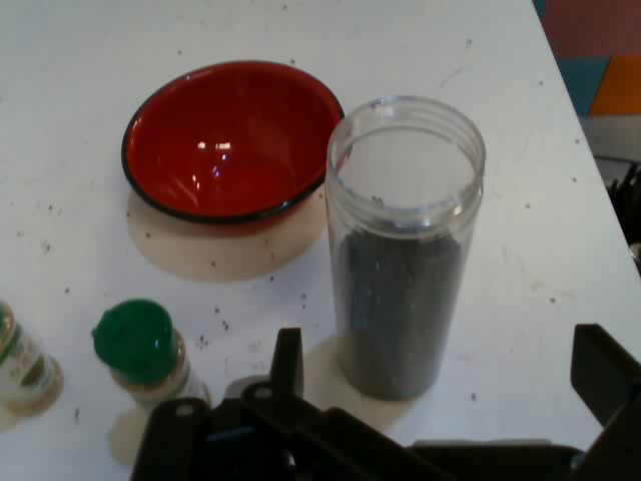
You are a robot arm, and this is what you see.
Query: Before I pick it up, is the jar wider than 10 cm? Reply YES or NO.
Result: NO
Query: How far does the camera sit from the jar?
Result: 23.5 cm
